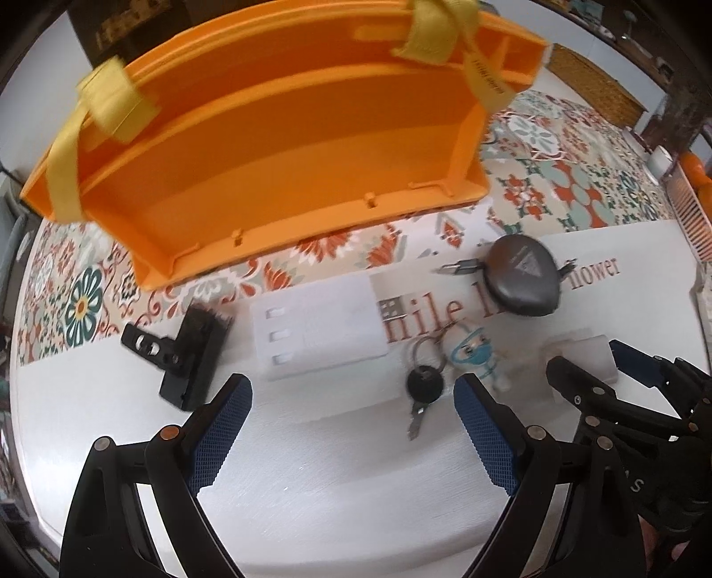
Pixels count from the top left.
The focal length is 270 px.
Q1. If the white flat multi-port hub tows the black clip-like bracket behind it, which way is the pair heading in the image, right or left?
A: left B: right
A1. B

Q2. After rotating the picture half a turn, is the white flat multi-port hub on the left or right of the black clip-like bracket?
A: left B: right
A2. A

